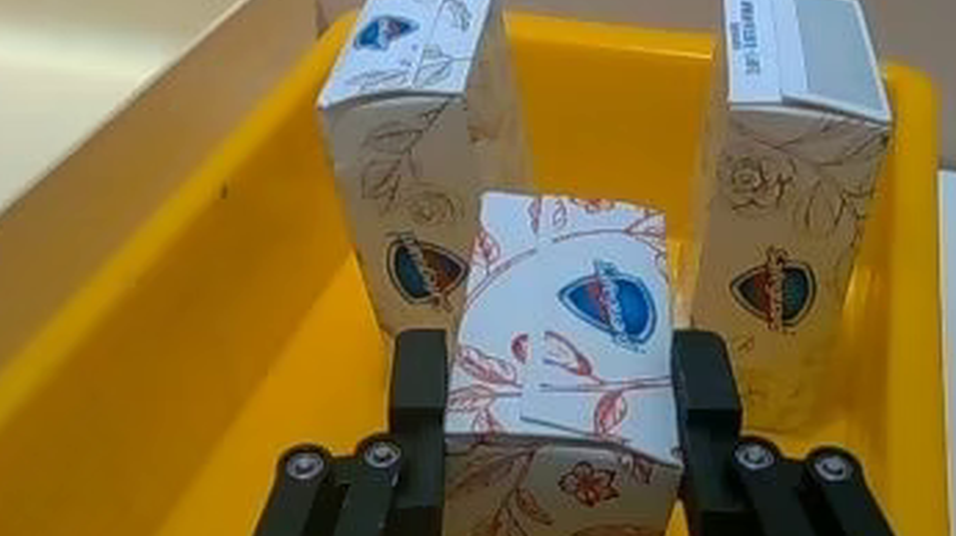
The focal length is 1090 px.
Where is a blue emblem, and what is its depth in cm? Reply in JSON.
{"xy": [609, 299], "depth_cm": 17.5}
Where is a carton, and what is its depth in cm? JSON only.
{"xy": [559, 390], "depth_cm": 16.3}
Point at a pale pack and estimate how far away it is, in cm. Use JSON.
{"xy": [418, 106], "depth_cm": 23.7}
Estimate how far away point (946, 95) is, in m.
0.38
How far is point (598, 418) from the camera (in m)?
0.16
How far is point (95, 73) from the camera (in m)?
0.46
